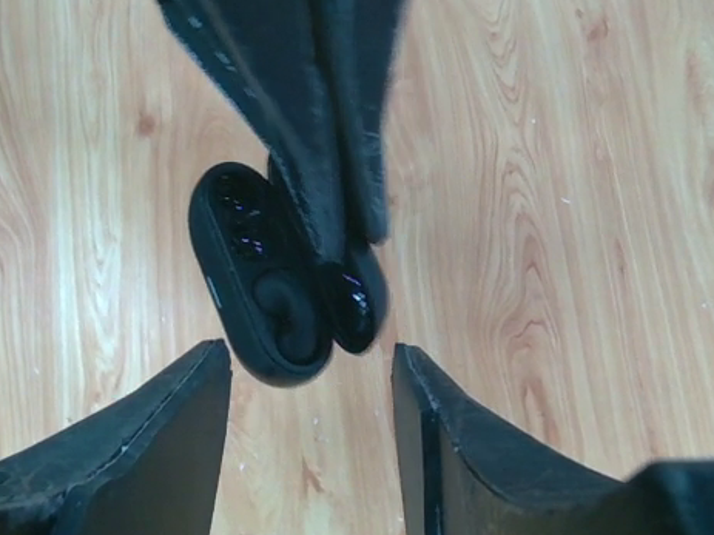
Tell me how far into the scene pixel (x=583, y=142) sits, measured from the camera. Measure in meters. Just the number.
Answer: 0.501
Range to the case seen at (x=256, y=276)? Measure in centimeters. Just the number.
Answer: 18.1
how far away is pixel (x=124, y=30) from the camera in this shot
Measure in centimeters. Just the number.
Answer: 46.7
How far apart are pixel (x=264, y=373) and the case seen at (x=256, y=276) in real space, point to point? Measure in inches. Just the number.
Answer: 1.0
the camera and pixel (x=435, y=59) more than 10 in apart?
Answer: yes
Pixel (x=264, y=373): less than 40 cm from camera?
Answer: yes
